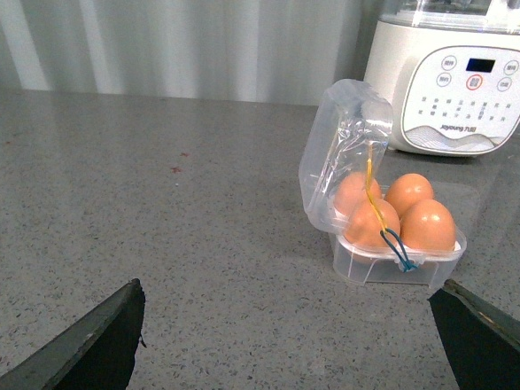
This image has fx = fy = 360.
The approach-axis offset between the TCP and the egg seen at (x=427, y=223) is 14.1 cm.
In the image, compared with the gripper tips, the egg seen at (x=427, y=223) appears higher.
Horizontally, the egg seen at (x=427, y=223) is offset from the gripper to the right.
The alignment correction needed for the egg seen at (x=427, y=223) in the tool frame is 11.5 cm to the right and 6.2 cm down.
